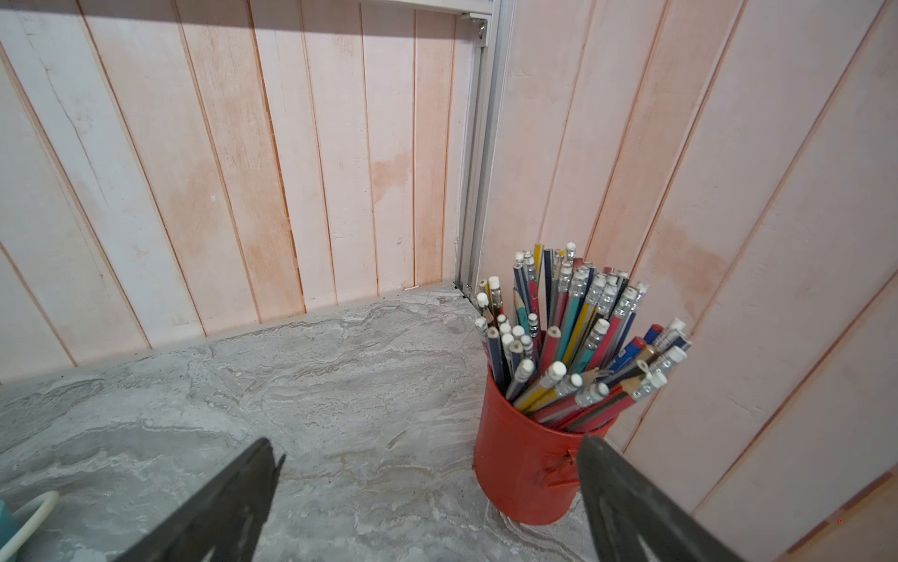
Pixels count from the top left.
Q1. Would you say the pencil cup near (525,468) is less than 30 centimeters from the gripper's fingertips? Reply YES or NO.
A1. YES

